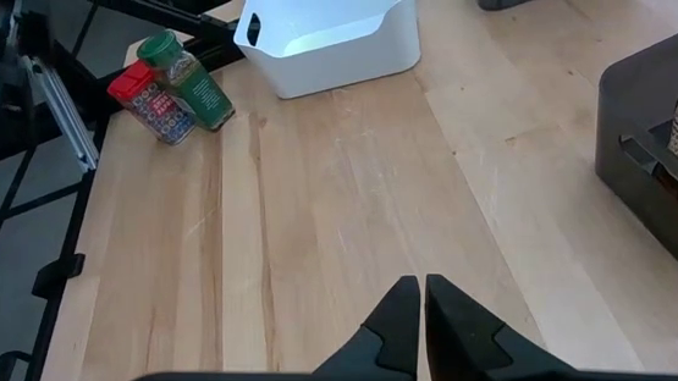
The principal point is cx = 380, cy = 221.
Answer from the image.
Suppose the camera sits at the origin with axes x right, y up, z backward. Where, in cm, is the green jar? (-20.6, 14.0, -44.6)
